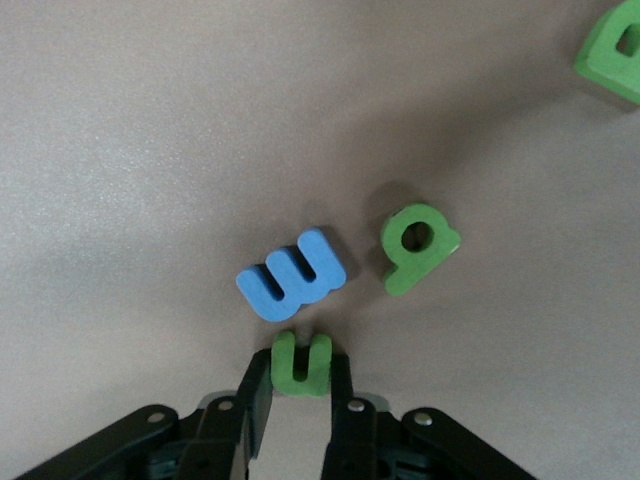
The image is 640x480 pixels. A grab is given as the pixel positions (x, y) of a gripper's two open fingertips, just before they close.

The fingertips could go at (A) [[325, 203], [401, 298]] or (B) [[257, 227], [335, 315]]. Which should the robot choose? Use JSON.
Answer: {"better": "B", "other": "slips"}

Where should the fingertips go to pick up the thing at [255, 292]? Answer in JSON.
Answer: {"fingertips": [[259, 229], [328, 317]]}

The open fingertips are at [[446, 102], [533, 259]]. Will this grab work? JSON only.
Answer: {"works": false, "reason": "misses"}

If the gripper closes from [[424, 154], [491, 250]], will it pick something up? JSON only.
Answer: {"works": false, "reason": "slips"}

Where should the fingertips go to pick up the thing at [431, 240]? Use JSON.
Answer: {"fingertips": [[364, 194], [444, 288]]}

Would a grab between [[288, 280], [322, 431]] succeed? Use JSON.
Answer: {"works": false, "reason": "slips"}

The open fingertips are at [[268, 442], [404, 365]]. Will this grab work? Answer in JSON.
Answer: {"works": false, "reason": "misses"}

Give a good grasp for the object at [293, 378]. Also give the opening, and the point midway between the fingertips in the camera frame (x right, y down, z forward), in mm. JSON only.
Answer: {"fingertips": [[246, 358], [358, 363]], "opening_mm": 44, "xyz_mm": [-8, 46, 153]}

